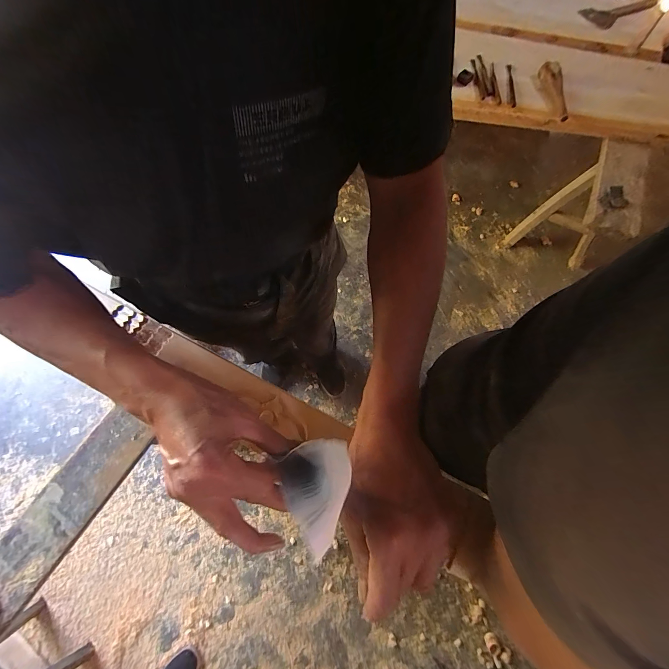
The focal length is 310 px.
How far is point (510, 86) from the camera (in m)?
1.224
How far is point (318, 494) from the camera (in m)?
0.202
